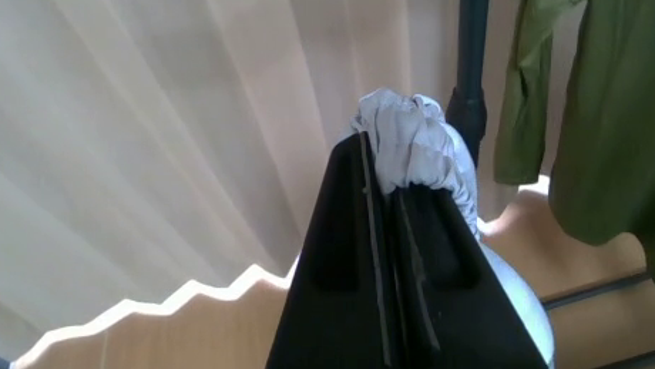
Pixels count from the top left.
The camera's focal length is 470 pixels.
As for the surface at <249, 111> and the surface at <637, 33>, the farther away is the surface at <249, 111>.
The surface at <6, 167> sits 28 in from the camera.
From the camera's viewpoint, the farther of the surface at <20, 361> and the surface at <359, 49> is the surface at <20, 361>.
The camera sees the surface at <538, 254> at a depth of 43 in.
